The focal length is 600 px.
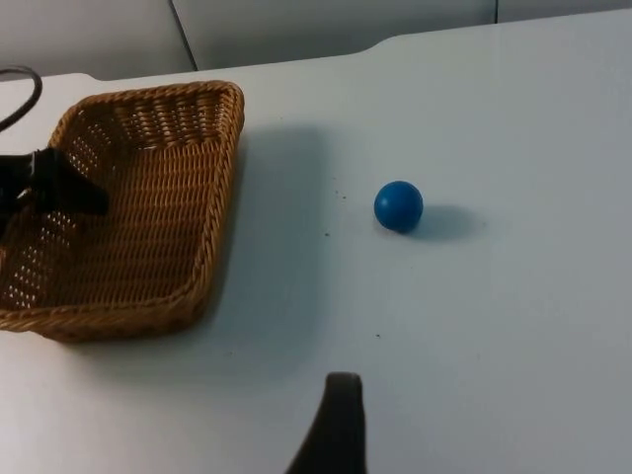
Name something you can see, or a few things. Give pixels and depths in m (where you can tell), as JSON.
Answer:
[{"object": "ball", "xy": [398, 205], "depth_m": 0.509}, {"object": "basket", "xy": [211, 178]}]

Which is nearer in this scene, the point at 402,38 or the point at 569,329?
the point at 569,329

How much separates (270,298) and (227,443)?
0.13 meters

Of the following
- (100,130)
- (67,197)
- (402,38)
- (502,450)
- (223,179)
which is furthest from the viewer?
(402,38)

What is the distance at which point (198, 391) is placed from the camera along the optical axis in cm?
46.4

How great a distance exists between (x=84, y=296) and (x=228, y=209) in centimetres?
15.5

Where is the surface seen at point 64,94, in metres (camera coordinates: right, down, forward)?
(-0.329, -0.211, 0.800)

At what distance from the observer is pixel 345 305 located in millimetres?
493

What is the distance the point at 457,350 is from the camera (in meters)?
0.45

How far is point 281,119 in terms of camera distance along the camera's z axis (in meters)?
0.68

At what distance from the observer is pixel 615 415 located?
395 mm

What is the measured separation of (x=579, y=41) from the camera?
0.68 m

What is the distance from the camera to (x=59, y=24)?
81.1 centimetres

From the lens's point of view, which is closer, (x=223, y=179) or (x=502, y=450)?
(x=502, y=450)

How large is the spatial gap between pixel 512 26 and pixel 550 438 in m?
0.52

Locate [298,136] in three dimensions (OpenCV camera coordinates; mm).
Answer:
(-18, -128, 657)

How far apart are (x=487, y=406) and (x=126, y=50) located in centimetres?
67.8

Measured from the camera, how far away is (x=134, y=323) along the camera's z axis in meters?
0.47
